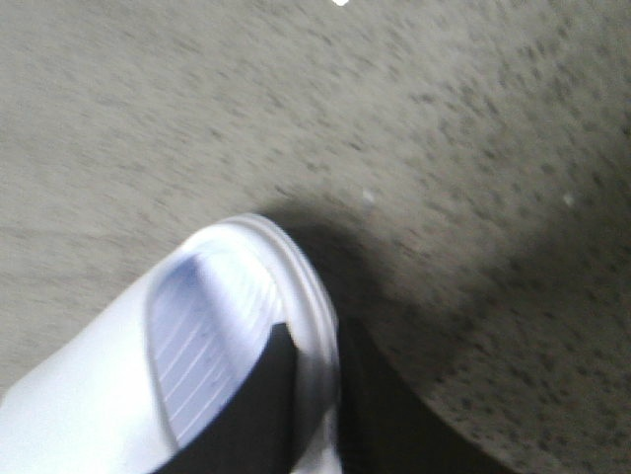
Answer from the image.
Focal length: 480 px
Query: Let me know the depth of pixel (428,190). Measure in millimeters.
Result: 141 millimeters
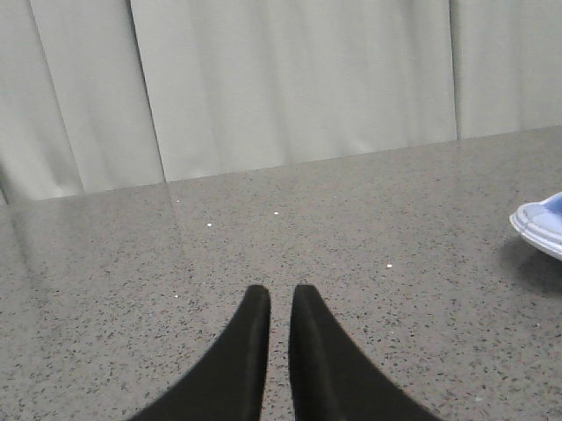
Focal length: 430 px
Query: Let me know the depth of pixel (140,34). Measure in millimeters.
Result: 580 millimeters
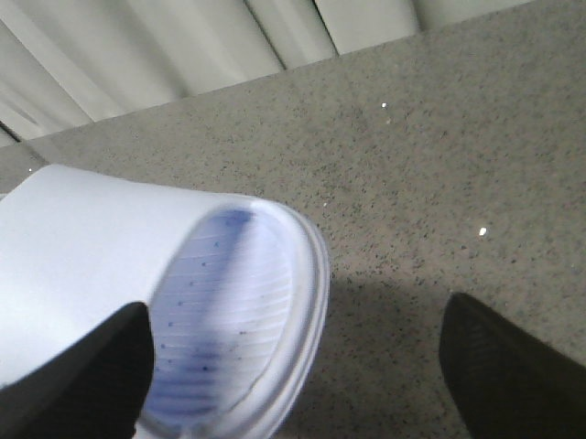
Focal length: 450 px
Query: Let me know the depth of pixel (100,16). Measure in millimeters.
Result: 579 millimeters
